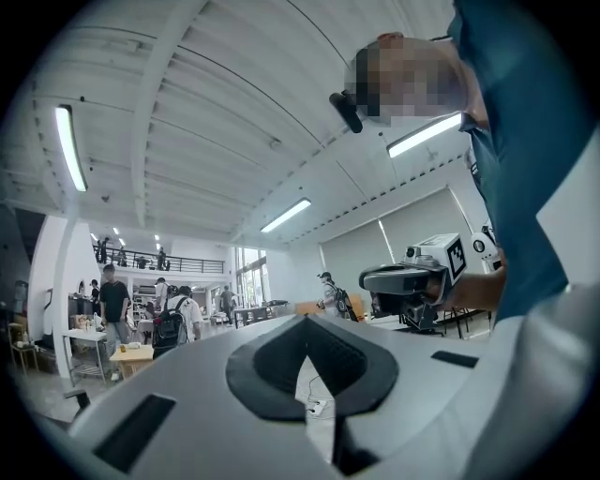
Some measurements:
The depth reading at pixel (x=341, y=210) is 3.17 m.
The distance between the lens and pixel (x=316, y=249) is 3.90 m.
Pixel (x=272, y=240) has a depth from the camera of 4.09 m.
